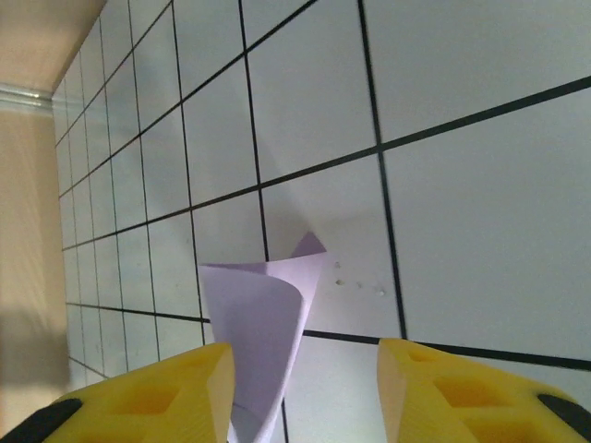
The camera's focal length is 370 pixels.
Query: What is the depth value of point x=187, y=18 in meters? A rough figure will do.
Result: Around 0.32m.
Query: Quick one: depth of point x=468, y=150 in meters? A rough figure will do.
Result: 0.16m or so.
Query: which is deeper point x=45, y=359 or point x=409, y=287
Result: Point x=45, y=359, I'd say.
